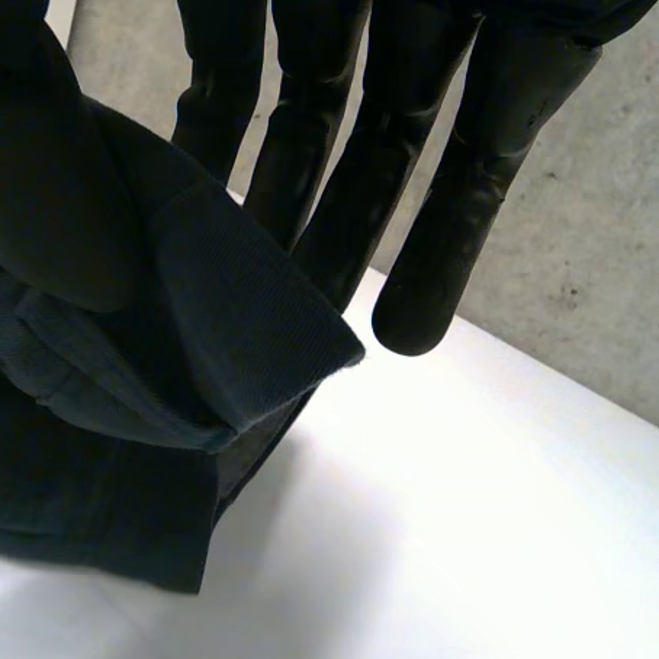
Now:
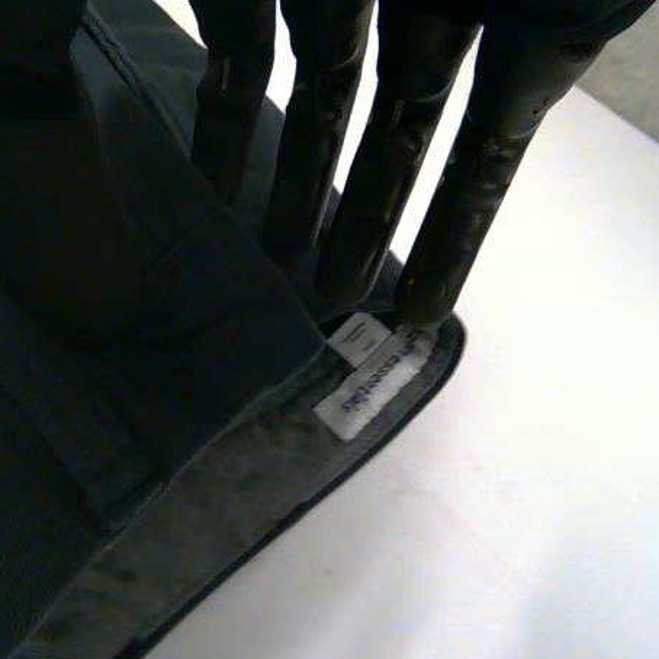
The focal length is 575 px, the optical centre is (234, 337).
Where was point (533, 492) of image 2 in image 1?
out of view
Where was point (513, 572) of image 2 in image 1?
out of view
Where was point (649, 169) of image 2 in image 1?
[636, 441]
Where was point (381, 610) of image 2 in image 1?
out of view
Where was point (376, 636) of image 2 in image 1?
out of view
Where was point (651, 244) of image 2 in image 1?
out of view
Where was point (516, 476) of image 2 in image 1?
out of view
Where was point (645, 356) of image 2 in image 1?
out of view
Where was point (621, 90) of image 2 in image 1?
[580, 363]
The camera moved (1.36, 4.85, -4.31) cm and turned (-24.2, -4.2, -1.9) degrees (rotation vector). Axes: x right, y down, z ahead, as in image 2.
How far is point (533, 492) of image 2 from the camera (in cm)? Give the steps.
In image 1: out of view, so can't triangulate
Depth by eye ≈ 23.5 cm
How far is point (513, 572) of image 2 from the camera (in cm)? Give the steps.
In image 1: out of view, so can't triangulate
Depth by eye ≈ 21.0 cm
